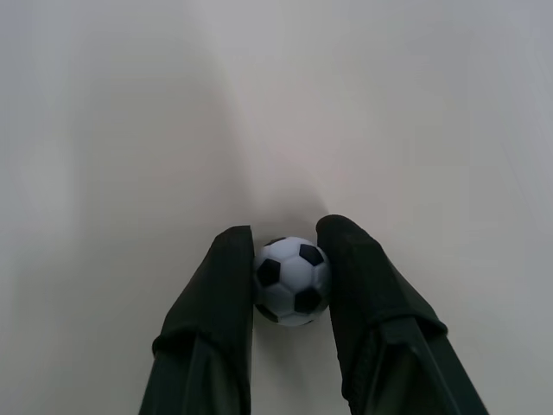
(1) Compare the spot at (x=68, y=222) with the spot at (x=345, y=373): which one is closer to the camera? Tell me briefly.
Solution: The spot at (x=345, y=373), by the look of it.
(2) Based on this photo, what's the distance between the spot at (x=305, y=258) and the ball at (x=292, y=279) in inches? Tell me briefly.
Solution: That's roughly 0.2 inches.
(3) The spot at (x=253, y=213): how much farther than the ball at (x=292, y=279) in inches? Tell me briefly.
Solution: The spot at (x=253, y=213) sits 1.3 inches further back.
